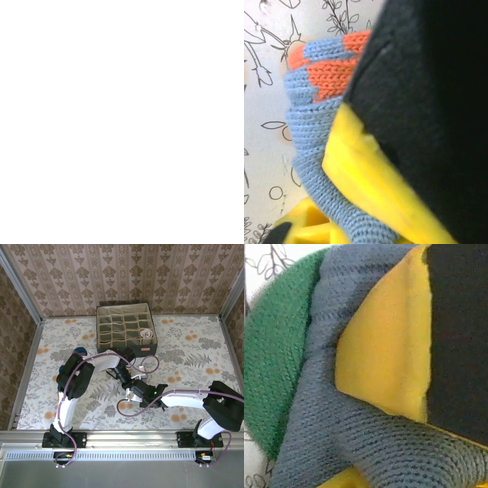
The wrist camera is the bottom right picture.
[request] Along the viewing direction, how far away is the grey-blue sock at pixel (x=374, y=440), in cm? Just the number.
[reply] 7.7
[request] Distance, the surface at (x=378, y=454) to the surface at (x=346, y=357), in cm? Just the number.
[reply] 2.5
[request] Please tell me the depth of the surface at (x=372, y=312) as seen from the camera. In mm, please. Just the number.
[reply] 81
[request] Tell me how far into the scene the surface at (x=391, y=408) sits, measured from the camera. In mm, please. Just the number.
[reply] 73
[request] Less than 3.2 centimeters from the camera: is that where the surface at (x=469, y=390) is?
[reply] no
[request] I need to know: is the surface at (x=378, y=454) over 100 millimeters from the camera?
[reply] no
